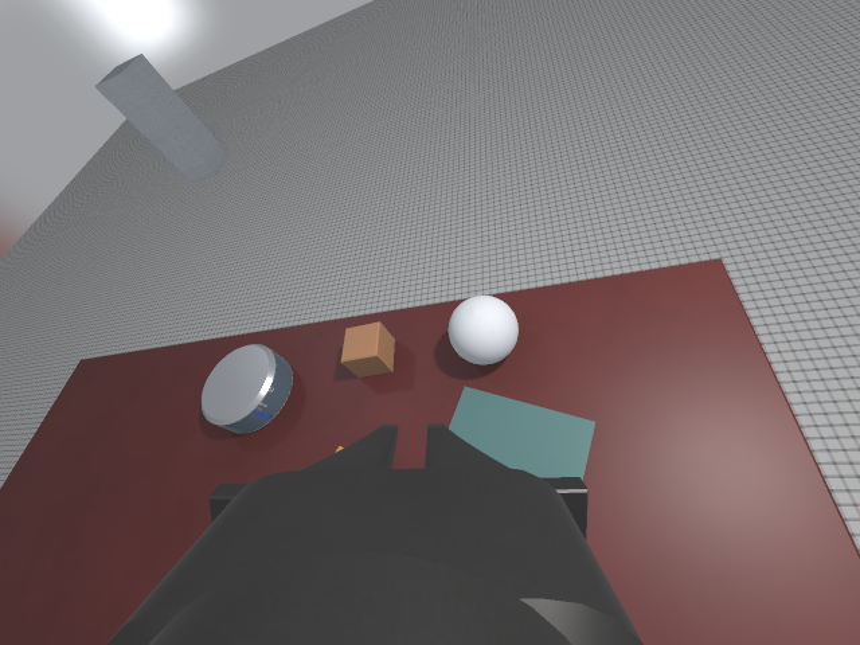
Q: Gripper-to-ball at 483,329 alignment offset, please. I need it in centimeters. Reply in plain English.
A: The offset is 4.4 centimeters to the right and 1.6 centimeters up.
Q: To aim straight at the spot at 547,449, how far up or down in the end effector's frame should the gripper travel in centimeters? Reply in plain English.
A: You need 6.6 centimeters down.
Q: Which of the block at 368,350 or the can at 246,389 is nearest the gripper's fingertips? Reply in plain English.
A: Pretty sure it's the block.
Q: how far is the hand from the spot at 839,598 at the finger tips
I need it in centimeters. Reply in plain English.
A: My estimate: 23.4 centimeters.
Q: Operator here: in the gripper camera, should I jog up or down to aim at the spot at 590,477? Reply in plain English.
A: Go down to aim at the spot at 590,477.
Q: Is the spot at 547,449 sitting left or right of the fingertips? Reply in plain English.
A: Hmm, right.
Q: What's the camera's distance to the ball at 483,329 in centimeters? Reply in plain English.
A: Close to 28.0 centimeters.
